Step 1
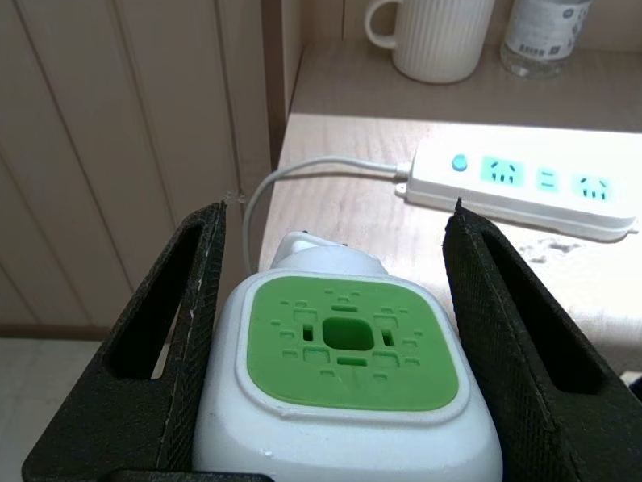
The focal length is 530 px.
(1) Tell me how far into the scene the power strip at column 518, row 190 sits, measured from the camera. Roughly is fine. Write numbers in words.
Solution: forty centimetres
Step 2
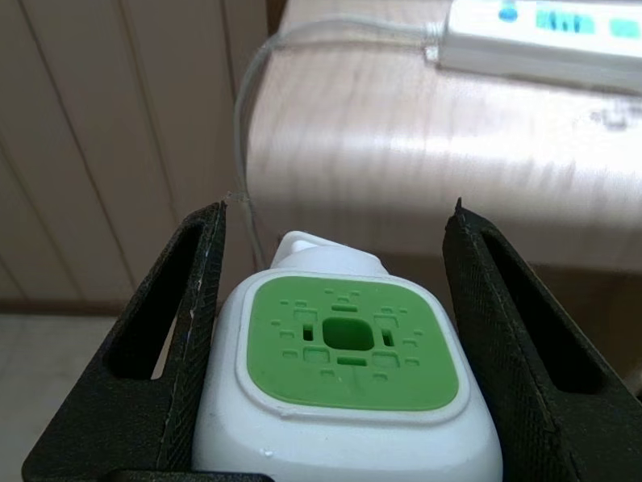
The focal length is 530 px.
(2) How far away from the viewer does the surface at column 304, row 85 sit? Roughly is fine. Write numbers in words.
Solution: thirty-two centimetres
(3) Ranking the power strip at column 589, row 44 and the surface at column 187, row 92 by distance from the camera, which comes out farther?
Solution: the surface at column 187, row 92
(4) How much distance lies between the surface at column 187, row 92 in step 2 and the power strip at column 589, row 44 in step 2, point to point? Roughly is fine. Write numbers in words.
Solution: fifty centimetres
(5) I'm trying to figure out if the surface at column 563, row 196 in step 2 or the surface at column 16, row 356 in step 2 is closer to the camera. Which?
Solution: the surface at column 563, row 196 in step 2
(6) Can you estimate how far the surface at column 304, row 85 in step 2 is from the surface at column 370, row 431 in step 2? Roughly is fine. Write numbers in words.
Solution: twenty-seven centimetres
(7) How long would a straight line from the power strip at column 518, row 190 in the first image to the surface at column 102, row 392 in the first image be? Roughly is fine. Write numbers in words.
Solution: thirty-seven centimetres
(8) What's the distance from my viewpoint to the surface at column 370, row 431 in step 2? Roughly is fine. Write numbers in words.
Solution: eight centimetres
